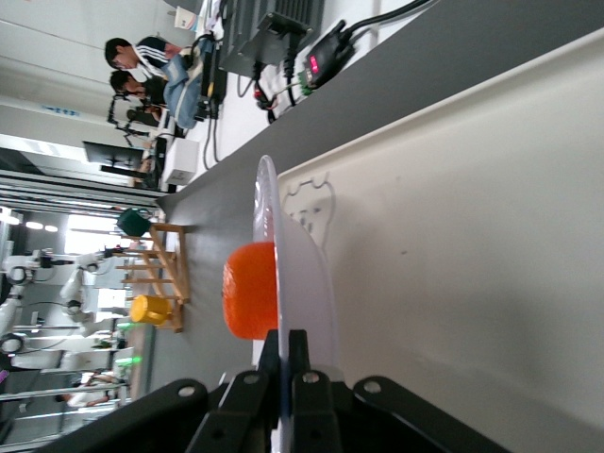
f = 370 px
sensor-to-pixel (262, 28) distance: 42.8 cm
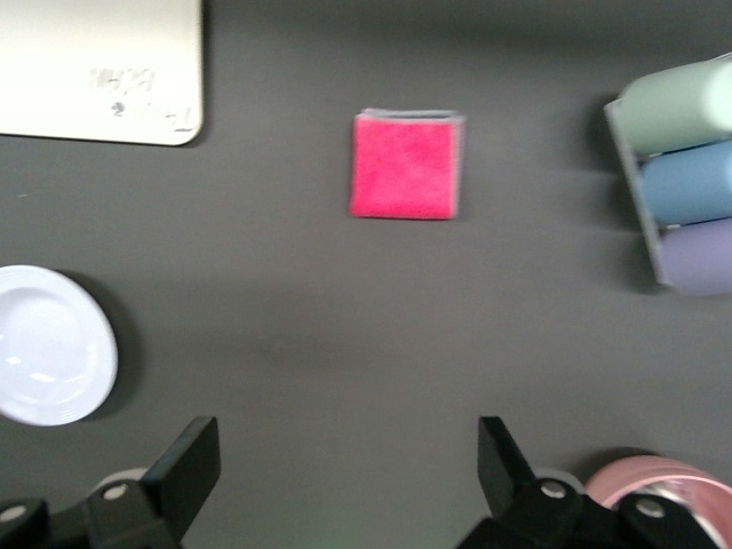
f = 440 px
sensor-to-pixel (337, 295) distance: 56.1 cm
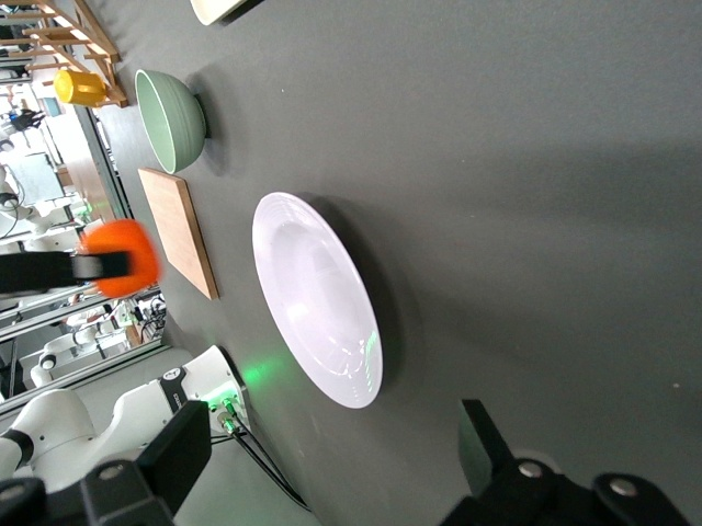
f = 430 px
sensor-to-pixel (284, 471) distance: 88.9 cm
